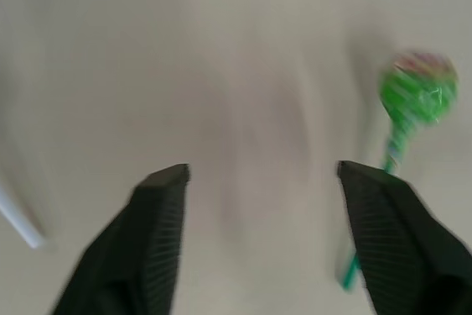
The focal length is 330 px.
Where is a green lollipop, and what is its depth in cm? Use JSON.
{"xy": [419, 87], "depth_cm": 10.9}
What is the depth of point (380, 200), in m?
0.07
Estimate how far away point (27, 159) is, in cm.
11.1
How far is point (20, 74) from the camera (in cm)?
11.0
